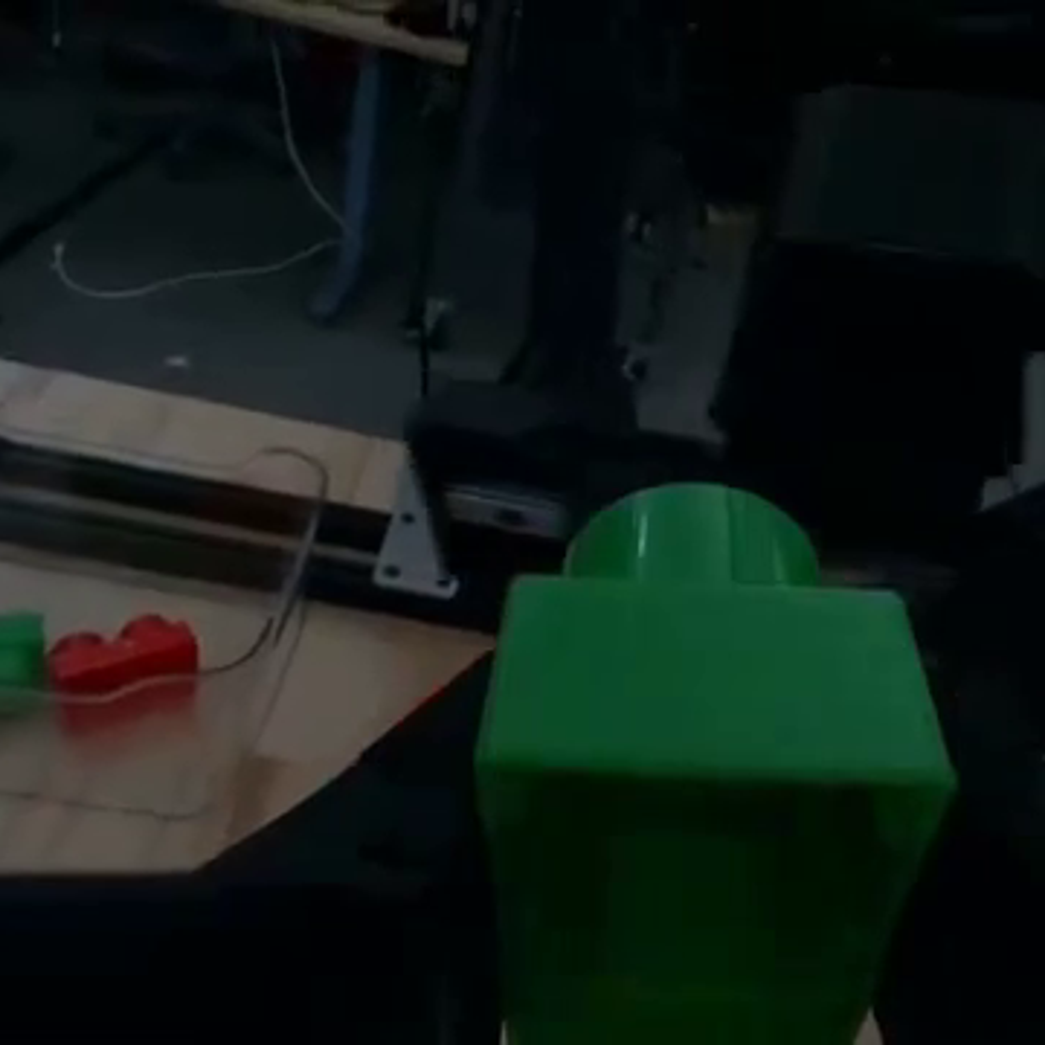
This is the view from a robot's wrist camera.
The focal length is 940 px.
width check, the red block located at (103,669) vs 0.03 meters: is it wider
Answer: yes
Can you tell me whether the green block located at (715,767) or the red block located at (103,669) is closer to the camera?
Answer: Going with the green block.
